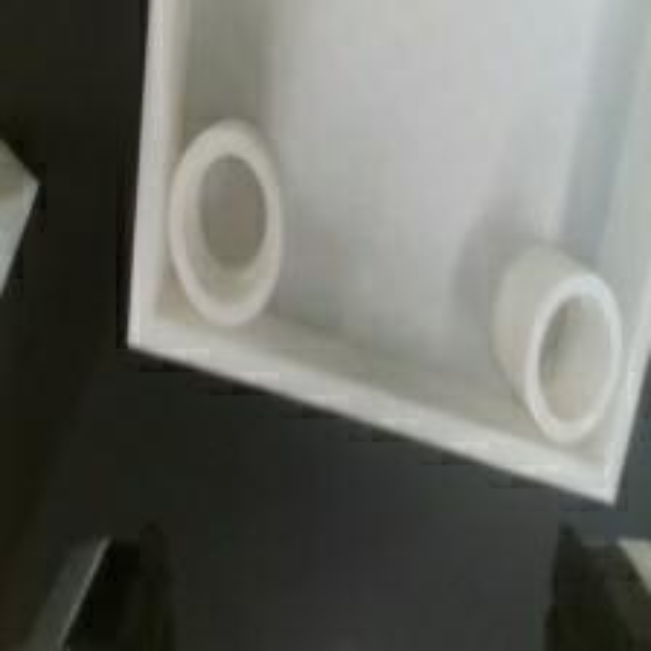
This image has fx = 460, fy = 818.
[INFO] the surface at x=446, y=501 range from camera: 19 centimeters
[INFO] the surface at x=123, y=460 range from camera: 17 centimeters
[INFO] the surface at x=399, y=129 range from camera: 16 centimeters
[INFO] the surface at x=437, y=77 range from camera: 16 centimeters
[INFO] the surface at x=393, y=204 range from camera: 17 centimeters
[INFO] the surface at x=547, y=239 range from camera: 17 centimeters
